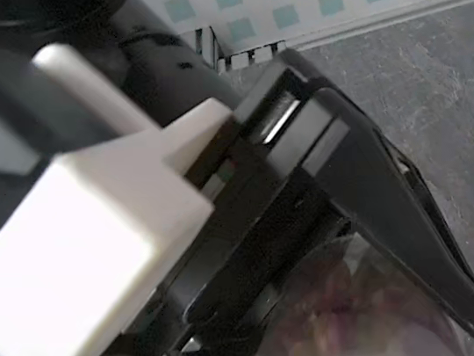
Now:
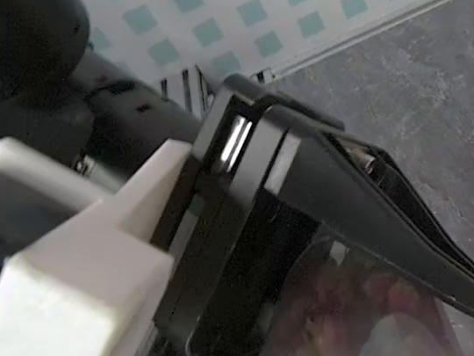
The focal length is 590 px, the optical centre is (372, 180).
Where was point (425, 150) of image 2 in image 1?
[433, 147]
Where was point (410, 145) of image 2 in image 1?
[418, 140]
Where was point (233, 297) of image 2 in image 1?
moved
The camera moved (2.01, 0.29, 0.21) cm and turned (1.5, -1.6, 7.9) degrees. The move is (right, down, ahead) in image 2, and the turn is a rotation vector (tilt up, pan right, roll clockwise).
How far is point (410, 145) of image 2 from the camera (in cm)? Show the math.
Same point in image 1: (418, 140)
Lens distortion: small
Corrected for the turn = (418, 140) rotated by (-1.5, 1.6, -7.9) degrees = (430, 148)
Parallax in x = 430 - 410 = 20 px
Pixels from centre = 430 - 372 = 58 px
Depth = (focal length * move right - pixels from centre * move ahead) / parallax = (590 * 2.01 - 58 * 0.21) / 20 = (1185.9 - 12.18) / 20 = 1173.72 / 20 = 58.7 cm
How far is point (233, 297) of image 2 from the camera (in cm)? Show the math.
Same point in image 1: it moved, so can't triangulate
Estimated depth: about 17.1 cm
